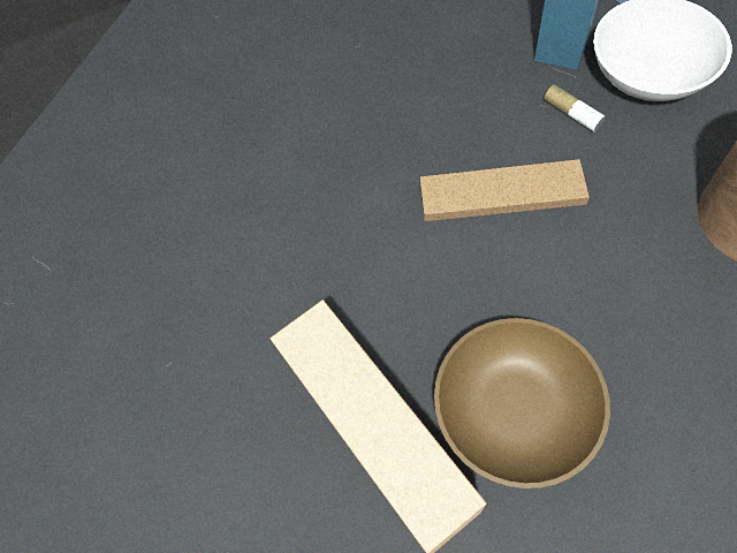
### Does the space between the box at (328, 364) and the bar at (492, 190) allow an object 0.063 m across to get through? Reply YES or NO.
YES

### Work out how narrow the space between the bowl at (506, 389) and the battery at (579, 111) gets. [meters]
0.181

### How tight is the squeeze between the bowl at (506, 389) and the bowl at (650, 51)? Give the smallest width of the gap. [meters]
0.205

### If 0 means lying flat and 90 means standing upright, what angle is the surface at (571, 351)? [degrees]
60

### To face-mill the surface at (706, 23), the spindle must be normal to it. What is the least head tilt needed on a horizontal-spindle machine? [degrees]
20

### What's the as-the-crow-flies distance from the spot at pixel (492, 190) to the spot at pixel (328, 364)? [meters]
0.196

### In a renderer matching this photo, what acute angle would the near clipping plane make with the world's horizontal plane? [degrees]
26

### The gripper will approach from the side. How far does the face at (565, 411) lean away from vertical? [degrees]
66

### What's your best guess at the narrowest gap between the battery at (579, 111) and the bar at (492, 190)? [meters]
0.033

